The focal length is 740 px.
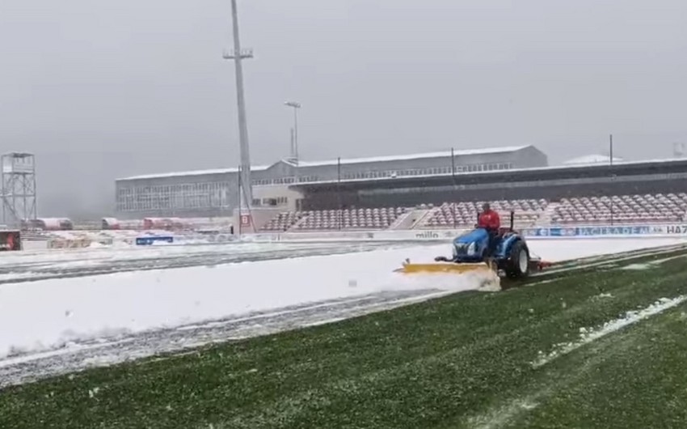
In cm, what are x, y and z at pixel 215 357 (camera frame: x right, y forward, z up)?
(-126, 730, -140)

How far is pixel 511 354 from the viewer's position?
705 cm

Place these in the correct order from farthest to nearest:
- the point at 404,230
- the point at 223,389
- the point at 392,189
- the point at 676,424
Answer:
the point at 392,189
the point at 404,230
the point at 223,389
the point at 676,424

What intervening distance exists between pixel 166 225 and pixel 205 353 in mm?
67717

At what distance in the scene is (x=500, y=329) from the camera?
8.45 meters

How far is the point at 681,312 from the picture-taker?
9.54 m

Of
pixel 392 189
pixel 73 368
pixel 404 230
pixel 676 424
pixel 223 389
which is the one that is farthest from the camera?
pixel 392 189

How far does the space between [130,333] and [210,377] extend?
332cm

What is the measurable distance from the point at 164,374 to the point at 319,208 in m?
57.2

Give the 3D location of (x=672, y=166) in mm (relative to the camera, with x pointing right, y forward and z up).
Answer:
(23288, 52625, 3400)

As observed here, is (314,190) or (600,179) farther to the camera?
(314,190)

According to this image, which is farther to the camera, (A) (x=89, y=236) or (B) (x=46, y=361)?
(A) (x=89, y=236)

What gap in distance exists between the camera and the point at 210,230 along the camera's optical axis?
6800 cm

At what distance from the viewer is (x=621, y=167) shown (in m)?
53.6

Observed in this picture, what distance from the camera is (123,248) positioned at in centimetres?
4275

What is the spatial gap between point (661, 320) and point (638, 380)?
10.8ft

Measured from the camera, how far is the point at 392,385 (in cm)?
593

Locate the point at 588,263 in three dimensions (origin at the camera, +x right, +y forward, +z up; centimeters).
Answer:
(615, 1867, -123)

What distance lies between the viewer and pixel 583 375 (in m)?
6.20

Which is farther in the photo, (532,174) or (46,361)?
(532,174)

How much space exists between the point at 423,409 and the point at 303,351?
2426mm

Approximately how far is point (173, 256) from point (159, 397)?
22.8 m

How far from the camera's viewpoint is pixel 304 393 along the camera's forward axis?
5.72m
